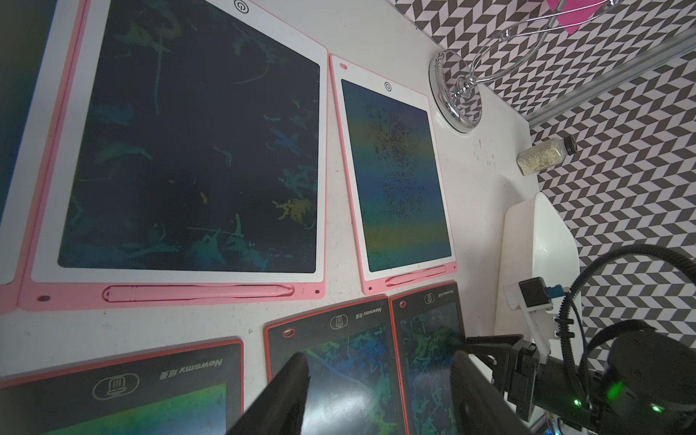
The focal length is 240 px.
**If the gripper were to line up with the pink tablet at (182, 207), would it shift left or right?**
left

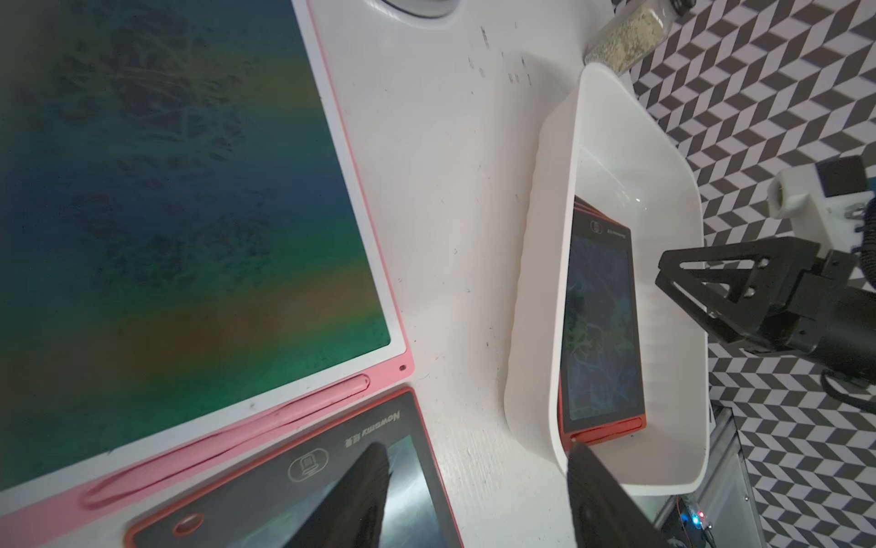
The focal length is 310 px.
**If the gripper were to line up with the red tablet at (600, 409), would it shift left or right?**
right

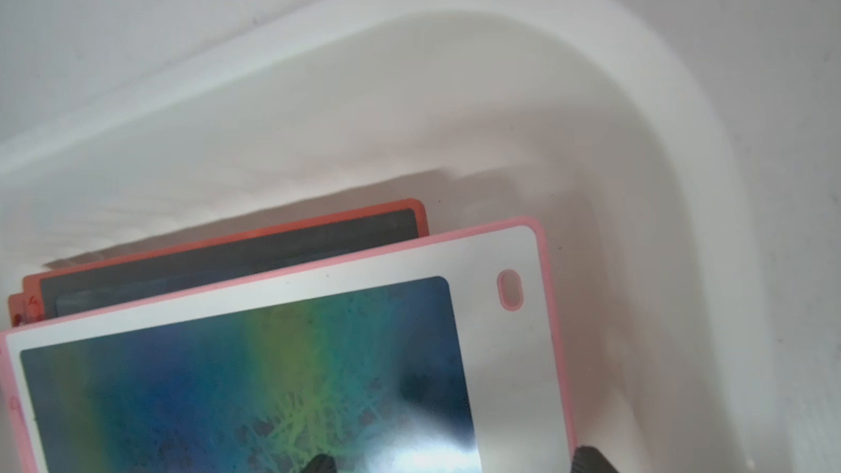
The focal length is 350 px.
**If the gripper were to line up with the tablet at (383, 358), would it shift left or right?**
left

